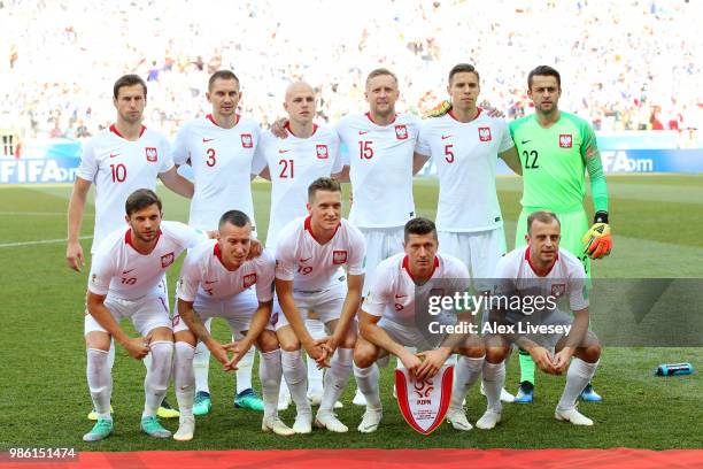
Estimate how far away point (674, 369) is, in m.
13.668
